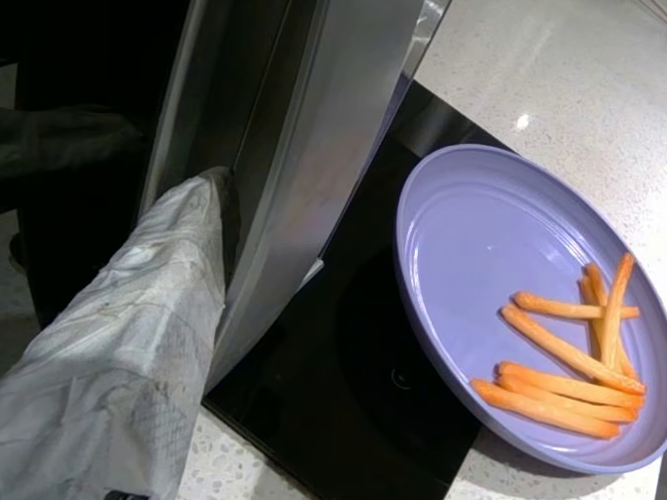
Between the spot at pixel column 244, row 422 and the spot at pixel column 208, row 195, which is nearer the lens?
Answer:
The spot at pixel column 208, row 195
From where this photo was taken, how far away is the spot at pixel column 361, row 211 in cm?
Answer:
Approximately 36.0cm
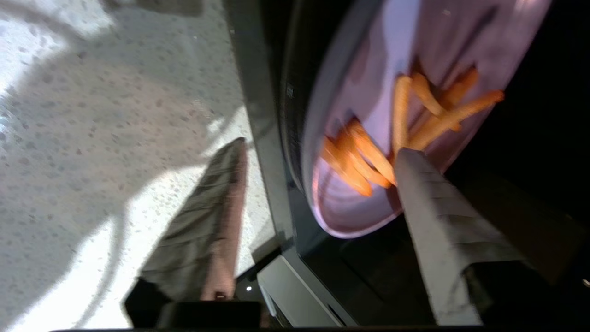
Between the spot at pixel column 205, row 154 and the spot at pixel column 244, row 249, which is nearer the lens?
Answer:
The spot at pixel column 205, row 154
From where this photo was taken, how far away is the spot at pixel column 250, row 286 in cm?
Answer:
Approximately 32.7cm
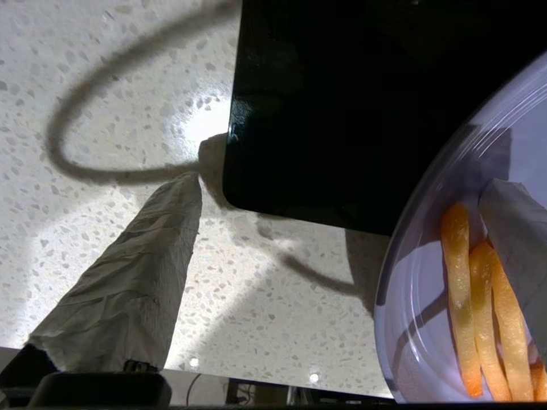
From where this photo was taken, how far away is the fries near column 462, row 285 in cm?
Answer:
Approximately 13.5cm
